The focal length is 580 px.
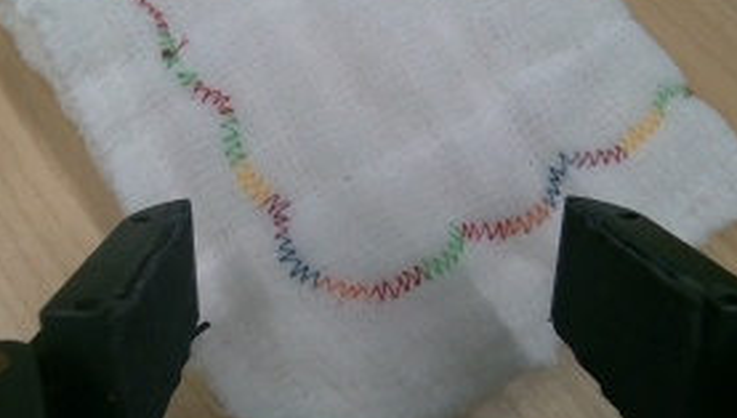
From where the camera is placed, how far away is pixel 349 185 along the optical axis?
0.139 metres

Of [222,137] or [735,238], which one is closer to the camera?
[222,137]

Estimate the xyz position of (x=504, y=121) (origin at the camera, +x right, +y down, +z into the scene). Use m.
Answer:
(0.035, -0.023, 0.152)

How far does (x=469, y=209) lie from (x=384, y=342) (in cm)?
3.9

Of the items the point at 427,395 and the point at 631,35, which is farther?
the point at 631,35

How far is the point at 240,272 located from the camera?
126mm

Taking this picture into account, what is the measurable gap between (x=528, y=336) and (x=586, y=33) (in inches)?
3.48

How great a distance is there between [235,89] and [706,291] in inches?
4.33

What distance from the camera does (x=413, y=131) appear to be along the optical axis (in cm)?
15.2

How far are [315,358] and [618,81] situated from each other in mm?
110

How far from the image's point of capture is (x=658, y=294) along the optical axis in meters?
0.074

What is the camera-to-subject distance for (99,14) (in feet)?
0.471

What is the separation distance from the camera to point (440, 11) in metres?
0.165

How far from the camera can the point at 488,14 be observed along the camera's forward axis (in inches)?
6.48

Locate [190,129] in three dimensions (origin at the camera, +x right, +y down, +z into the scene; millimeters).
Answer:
(-43, -19, 137)

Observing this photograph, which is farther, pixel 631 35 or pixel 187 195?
pixel 631 35

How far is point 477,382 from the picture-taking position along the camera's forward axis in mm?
128

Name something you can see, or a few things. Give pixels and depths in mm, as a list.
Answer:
- cloth (389, 99): 156 mm
